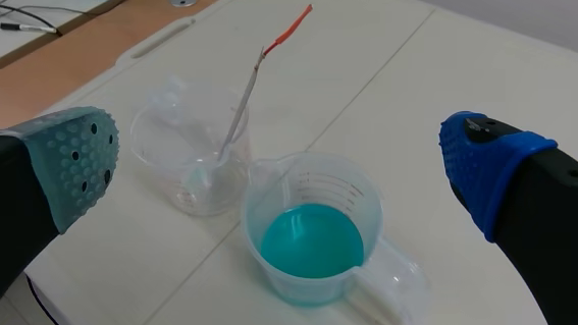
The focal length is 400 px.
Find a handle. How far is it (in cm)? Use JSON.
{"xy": [170, 31], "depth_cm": 54.9}
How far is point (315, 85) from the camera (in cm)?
46.9
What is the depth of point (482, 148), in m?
0.09
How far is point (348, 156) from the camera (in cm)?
40.0
